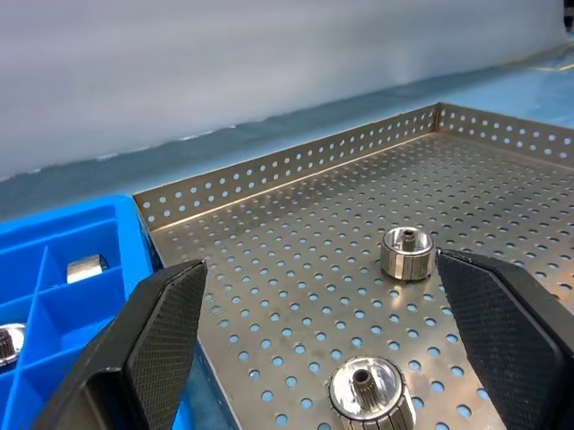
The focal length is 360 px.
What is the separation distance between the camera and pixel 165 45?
454 millimetres

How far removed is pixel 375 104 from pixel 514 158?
0.266 metres

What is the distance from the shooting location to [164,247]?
0.292 meters

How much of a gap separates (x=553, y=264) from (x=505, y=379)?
23.2 cm

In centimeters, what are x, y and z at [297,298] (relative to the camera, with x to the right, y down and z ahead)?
(0.6, 5.6, 23.9)

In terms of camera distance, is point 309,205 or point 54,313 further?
point 309,205

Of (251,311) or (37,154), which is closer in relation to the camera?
(251,311)

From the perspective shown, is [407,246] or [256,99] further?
[256,99]

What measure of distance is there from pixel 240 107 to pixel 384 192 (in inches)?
11.59

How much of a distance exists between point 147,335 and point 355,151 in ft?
1.229

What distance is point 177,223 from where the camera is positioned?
0.324 meters

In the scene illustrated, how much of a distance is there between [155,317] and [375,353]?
16.4cm

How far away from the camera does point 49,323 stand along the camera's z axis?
20.5 cm

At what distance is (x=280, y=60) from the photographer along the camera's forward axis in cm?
53.3

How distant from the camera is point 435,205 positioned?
1.055 feet

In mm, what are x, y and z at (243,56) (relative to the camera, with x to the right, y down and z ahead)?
(-63, -229, 506)

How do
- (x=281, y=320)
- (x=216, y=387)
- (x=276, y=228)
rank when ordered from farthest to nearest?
(x=276, y=228)
(x=281, y=320)
(x=216, y=387)

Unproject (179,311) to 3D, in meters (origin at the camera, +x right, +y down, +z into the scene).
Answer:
(-0.025, 0.022, 0.083)

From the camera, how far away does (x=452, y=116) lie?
0.447 metres

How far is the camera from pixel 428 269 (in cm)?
24.8

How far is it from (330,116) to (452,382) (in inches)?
17.72

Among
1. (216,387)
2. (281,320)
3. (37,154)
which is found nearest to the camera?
(216,387)

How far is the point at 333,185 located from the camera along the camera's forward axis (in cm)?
36.4
